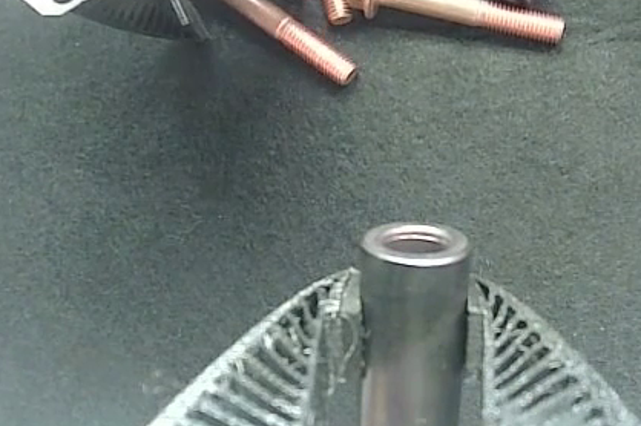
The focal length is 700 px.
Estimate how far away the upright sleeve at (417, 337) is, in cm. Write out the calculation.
Actual size ≈ 1.8 cm
Endpoints: (361, 335), (466, 340)
Size in pixels = √((466 - 361)² + (340 - 335)²) = 105 px
Depth = focal length × actual size / size in pixels = 700 × 1.8 / 105 = 12.0 cm
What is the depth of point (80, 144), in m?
0.269
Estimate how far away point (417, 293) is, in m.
0.115
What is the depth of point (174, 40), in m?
0.265
